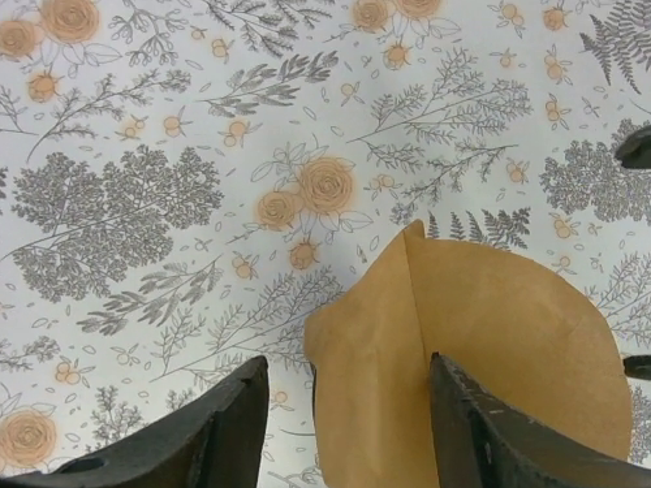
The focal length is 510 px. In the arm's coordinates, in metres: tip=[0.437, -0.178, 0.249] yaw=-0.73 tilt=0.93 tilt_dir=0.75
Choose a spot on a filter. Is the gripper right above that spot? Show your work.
Filter: pixel (490, 367)
Going straight down, the gripper lands at: (345, 369)
Offset right in the image ≈ 0.045 m
Offset up in the image ≈ 0.000 m
Image right, in the arm's axes = (cos(yaw), sin(yaw)) = (cos(-0.73), sin(-0.73)) = (0.745, -0.667)
Image up, in the arm's axes = (-sin(yaw), cos(yaw)) = (0.667, 0.745)
Move = offset right * image right + offset up * image up = 0.045 * (0.745, -0.667) + 0.000 * (0.667, 0.745) = (0.034, -0.030) m
New position = tip + move = (0.437, -0.178) + (0.034, -0.030) = (0.471, -0.208) m
Length of the move = sqrt(0.034^2 + (-0.030)^2) = 0.045 m
Lined up (within 0.02 m)? 0.045 >= 0.02, so no
